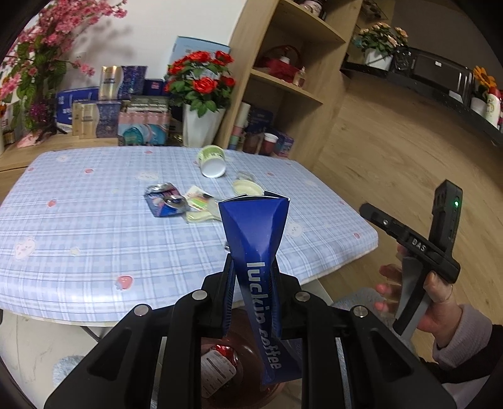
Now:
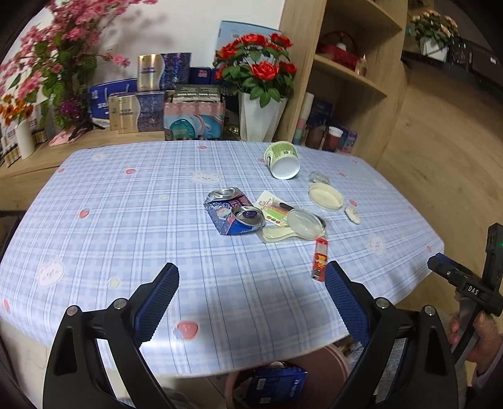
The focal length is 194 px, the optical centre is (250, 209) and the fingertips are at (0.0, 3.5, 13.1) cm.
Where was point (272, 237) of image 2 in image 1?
[193, 218]
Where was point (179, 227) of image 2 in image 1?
[124, 212]
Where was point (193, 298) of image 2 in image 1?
[130, 259]
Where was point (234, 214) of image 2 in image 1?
[164, 201]
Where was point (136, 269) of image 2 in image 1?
[91, 241]
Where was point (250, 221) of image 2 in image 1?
[175, 205]
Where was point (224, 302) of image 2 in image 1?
[153, 263]
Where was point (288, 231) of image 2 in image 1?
[207, 214]
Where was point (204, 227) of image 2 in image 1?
[143, 211]
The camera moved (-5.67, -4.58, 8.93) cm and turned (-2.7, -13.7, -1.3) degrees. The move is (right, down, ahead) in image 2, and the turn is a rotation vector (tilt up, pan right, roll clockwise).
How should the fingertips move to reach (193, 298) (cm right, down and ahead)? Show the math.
Match in image 1: (130, 259)
Lens distortion: large, but it has little effect on this depth
Without the rotation = (130, 259) rotated by (2.7, 13.7, 1.3) degrees = (187, 243)
Shift in y = 243 − 298 = -55 px
Pixels from centre = 243 − 209 = 34 px
Depth = (focal length × move down − pixels from centre × move ahead) ÷ shift = (194 × (-4.58) − 34 × 8.93) ÷ (-55) = (-888.52 − 303.62) ÷ (-55) = -1192.14 ÷ (-55) = 21.7 cm
Right of the camera ≈ -7.0 cm
Down from the camera ≈ 11.2 cm
From the fingertips = (right, down, depth) − fingertips = (-7.0, 11.2, 21.7) − (0.0, 3.5, 13.1) = (-7.0, 7.7, 8.6) cm
Between the fingers? no
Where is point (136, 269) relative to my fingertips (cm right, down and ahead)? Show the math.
Match in image 1: (91, 241)
Lens distortion: large, but it has little effect on this depth
Without the rotation = (91, 241) rotated by (2.7, 13.7, 1.3) degrees = (157, 225)
Shift in y = 225 − 269 = -44 px
Pixels from centre = 225 − 209 = 16 px
Depth = (focal length × move down − pixels from centre × move ahead) ÷ shift = (194 × (-4.58) − 16 × 8.93) ÷ (-44) = (-888.52 − 142.88) ÷ (-44) = -1031.4 ÷ (-44) = 23.4 cm
Right of the camera ≈ -16.4 cm
Down from the camera ≈ 8.6 cm
From the fingertips = (right, down, depth) − fingertips = (-16.4, 8.6, 23.4) − (0.0, 3.5, 13.1) = (-16.4, 5.1, 10.3) cm
Between the fingers? no
